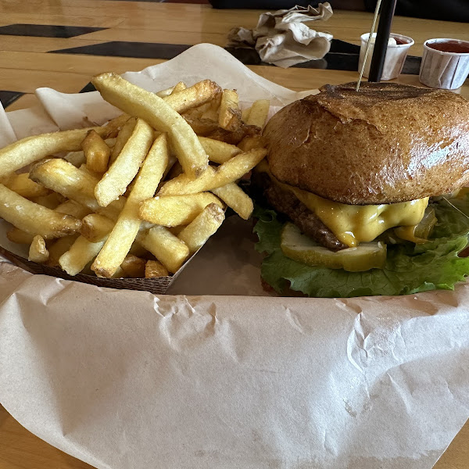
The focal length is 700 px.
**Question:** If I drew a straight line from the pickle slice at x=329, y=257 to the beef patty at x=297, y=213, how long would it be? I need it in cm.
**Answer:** Just about 2.7 centimeters.

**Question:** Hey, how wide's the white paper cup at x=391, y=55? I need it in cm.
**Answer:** 4.3 centimeters

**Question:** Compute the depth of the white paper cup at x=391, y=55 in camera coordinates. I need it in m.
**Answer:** Around 0.522 meters.

